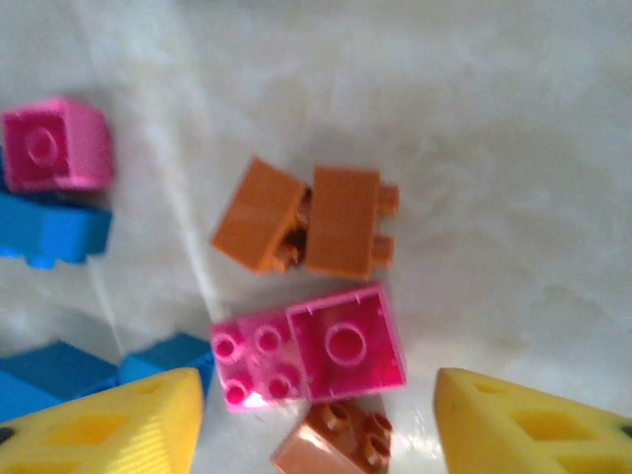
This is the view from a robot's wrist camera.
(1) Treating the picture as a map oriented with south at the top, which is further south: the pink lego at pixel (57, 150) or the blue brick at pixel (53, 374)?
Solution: The pink lego.
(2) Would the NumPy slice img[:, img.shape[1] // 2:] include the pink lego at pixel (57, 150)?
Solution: No.
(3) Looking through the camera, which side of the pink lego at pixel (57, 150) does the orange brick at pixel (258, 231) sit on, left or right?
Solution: Right.
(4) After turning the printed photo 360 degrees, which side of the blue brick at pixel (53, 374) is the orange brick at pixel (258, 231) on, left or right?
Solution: Right.
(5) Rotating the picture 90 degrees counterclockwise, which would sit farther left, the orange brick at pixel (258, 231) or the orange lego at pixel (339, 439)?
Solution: The orange brick.
